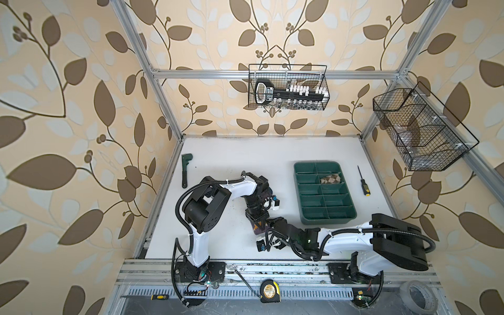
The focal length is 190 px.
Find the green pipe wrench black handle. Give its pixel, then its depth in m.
(186, 157), 1.105 m
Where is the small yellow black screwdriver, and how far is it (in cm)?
(154, 297), 69.5 cm
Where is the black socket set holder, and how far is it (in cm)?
(293, 97), 84.4 cm
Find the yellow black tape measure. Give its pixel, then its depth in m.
(269, 289), 0.688 m
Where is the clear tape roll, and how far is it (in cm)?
(419, 297), 70.1 cm
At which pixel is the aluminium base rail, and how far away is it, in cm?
(242, 279), 73.5 cm
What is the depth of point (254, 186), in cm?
68.4
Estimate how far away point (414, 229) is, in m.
0.464
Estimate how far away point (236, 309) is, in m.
0.682
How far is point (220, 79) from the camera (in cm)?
97.1
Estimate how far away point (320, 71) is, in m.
0.927
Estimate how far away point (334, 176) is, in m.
0.954
